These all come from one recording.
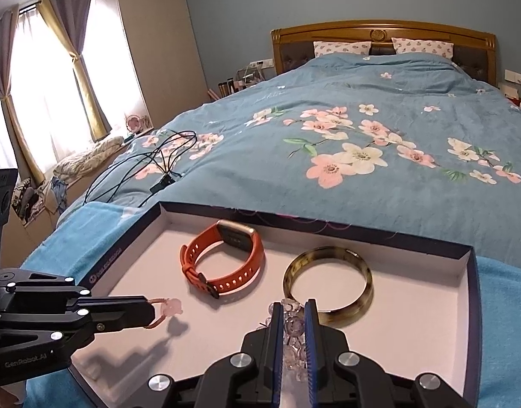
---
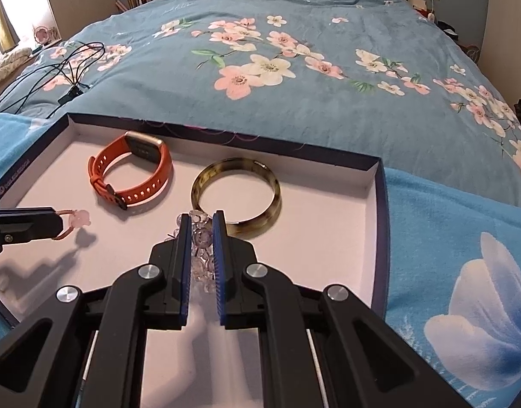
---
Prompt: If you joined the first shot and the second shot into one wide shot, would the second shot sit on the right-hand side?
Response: yes

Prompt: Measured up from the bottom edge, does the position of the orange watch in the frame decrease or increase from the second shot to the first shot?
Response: decrease

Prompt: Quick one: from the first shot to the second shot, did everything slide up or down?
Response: up

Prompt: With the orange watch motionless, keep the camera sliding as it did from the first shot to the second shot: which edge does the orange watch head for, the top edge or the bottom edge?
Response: the top edge

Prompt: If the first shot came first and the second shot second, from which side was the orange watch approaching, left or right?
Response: right

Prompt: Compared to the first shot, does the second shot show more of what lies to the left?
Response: no

